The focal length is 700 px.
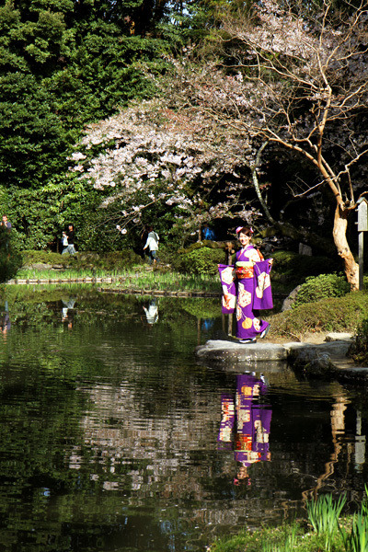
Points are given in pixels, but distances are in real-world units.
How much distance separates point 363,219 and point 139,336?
4.83 meters

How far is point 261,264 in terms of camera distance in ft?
35.9

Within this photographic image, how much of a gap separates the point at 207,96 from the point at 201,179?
5793mm

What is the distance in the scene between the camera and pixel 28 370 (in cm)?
923

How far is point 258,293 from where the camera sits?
1093 cm

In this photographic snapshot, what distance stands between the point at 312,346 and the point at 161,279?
47.8 feet

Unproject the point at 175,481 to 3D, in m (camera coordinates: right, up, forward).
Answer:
(-0.06, -1.40, 4.80)

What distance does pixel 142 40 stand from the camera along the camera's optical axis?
31266mm

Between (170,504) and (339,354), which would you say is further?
(339,354)

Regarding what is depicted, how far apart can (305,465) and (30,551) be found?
236cm

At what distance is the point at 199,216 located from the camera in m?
26.6

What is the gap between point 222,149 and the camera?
73.8ft

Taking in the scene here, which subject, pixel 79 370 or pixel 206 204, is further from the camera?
pixel 206 204

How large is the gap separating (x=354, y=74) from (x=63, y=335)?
12397 millimetres

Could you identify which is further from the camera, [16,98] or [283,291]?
[16,98]

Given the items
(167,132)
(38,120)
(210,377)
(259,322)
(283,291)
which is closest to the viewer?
(210,377)

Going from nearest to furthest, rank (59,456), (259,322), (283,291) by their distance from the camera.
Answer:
(59,456)
(259,322)
(283,291)

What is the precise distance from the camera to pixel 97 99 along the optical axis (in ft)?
101

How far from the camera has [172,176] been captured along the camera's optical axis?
88.8ft

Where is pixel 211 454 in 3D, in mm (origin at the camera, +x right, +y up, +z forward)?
(212, -1399, 5504)

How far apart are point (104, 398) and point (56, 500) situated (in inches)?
129

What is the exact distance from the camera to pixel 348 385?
8789 millimetres

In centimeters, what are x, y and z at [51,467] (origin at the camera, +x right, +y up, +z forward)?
(-95, -138, 506)
